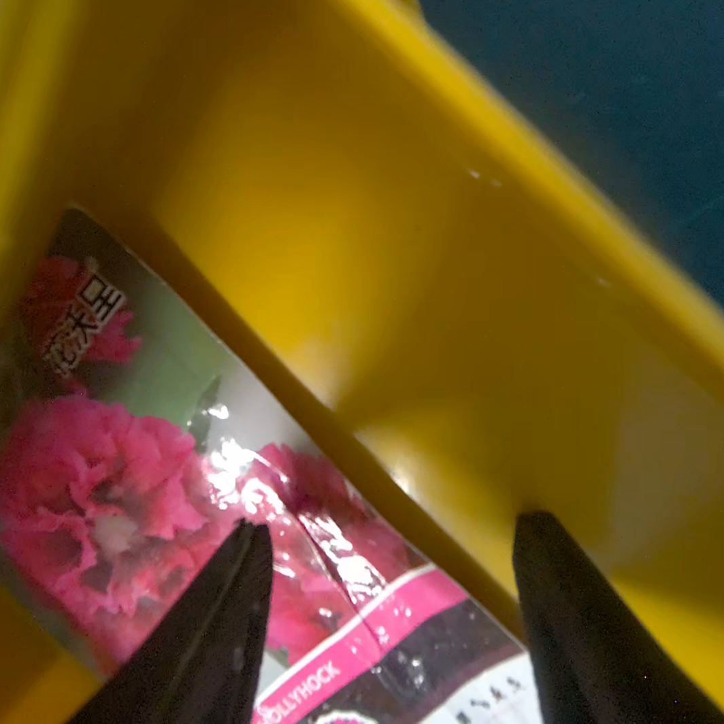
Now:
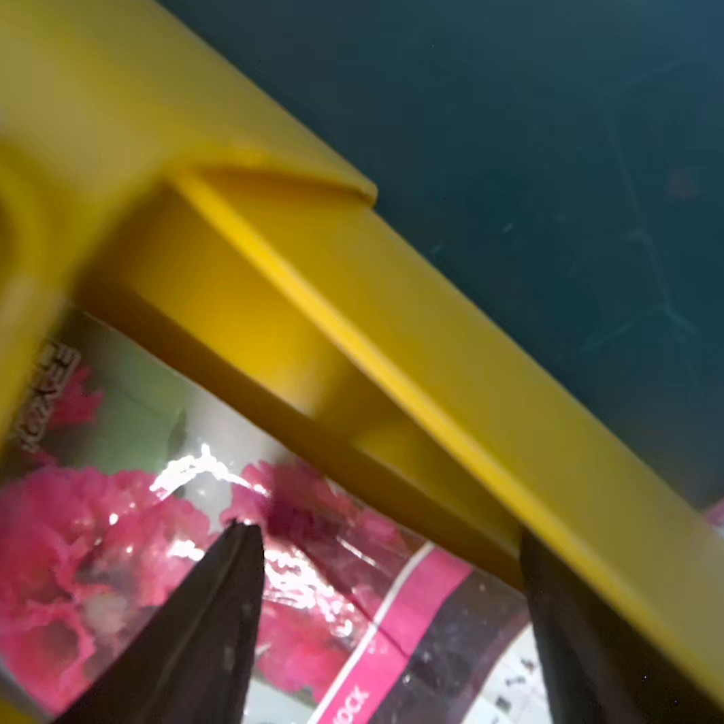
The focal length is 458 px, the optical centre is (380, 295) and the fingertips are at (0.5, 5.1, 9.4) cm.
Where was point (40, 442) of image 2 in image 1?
[74, 370]
